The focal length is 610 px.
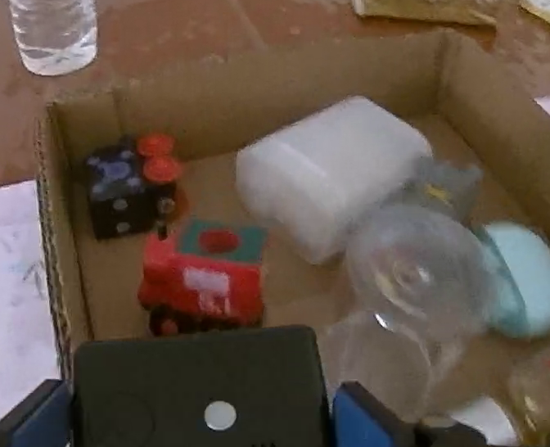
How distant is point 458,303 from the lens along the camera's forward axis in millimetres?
174

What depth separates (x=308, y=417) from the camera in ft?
0.478

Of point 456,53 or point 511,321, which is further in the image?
point 456,53

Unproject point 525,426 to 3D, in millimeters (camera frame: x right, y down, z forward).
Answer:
(92, 72, 200)

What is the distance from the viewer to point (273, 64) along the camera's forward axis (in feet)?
1.067

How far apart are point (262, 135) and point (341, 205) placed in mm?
98

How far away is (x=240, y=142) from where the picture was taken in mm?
348

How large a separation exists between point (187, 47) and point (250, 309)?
282 mm

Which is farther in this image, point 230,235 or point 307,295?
point 307,295

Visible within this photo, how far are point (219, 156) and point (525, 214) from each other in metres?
0.178

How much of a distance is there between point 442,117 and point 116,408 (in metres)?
0.308

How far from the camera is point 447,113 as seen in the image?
1.250ft

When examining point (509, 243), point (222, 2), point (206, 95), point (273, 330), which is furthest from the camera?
point (222, 2)

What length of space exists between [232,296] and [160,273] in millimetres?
29

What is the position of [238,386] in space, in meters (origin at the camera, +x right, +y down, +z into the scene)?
(-0.009, 0.041, 0.149)

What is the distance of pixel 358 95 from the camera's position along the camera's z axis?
358 mm

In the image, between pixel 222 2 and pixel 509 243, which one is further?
pixel 222 2

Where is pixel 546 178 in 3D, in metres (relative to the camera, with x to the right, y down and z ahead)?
(0.146, -0.025, 0.304)

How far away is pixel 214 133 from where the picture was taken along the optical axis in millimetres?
338

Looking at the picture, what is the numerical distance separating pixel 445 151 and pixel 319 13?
204 mm

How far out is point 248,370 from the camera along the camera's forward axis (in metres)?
0.152

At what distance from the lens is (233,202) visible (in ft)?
1.061

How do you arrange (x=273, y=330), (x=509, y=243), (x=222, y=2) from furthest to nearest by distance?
(x=222, y=2), (x=509, y=243), (x=273, y=330)
